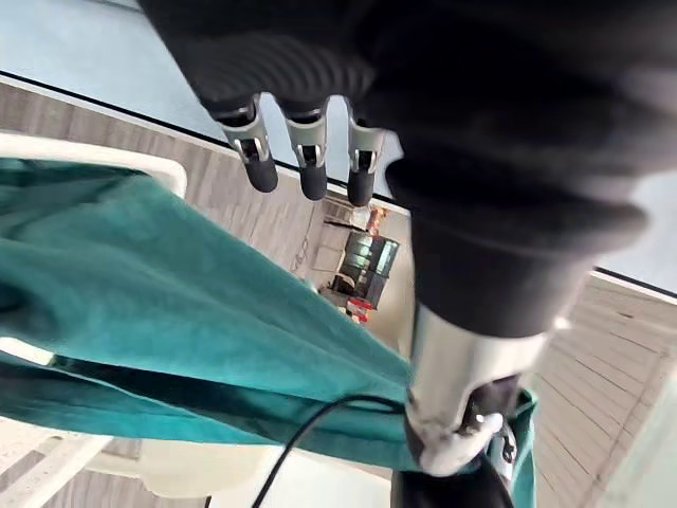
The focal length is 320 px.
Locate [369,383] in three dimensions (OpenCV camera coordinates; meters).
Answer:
(0.013, 0.074, 0.194)

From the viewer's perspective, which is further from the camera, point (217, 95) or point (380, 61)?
point (217, 95)

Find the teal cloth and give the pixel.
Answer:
(160, 306)

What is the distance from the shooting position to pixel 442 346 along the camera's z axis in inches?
3.07

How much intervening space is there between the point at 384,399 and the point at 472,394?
122mm

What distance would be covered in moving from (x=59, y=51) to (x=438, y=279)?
550 millimetres

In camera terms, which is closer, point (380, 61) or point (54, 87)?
point (380, 61)

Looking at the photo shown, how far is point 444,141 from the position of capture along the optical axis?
5.4 centimetres

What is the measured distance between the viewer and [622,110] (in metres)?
0.047

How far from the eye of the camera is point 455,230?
0.062 m

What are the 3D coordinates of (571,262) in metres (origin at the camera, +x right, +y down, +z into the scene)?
(0.044, 0.000, 0.062)

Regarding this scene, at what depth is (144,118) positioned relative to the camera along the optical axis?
1.291 feet

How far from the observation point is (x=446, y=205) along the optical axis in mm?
58

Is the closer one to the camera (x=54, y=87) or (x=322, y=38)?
(x=322, y=38)

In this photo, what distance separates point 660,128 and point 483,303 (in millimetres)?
40

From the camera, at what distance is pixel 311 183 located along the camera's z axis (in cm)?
18.1

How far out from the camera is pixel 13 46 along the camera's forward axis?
384mm
